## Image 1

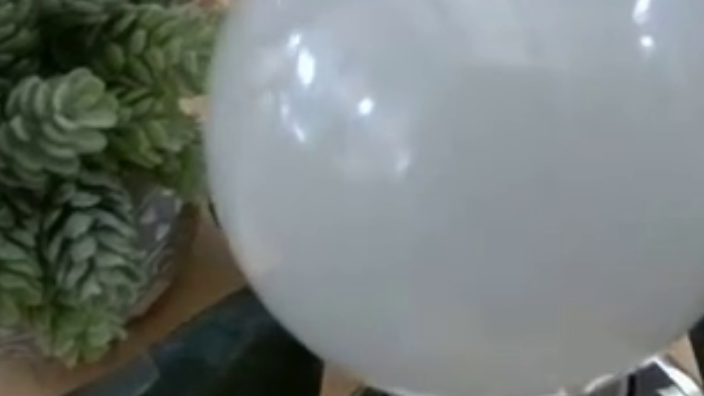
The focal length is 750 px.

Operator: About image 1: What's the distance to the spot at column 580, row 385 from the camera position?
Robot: 71mm
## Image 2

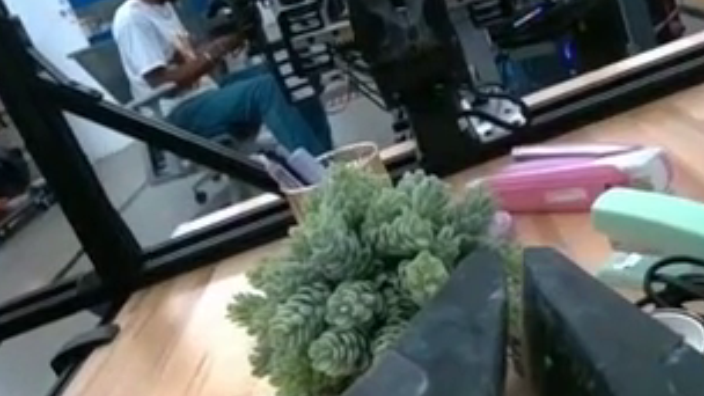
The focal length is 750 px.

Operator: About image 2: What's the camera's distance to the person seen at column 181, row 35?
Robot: 3267mm
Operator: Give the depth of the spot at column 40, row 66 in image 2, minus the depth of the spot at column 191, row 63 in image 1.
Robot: 573mm
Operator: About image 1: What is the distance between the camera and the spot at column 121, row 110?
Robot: 161mm
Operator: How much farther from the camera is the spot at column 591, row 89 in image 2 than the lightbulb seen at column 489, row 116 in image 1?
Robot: 699mm
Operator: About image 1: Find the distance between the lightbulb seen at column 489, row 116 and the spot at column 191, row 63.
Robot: 115mm
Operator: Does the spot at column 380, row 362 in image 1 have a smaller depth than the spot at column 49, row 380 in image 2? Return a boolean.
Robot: true
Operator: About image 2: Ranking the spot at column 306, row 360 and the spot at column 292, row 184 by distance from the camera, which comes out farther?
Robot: the spot at column 292, row 184
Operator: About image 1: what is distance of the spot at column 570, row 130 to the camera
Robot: 60mm
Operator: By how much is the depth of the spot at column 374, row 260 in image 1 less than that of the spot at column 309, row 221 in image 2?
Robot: 298mm
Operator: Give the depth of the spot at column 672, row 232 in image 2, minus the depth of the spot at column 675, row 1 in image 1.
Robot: 333mm
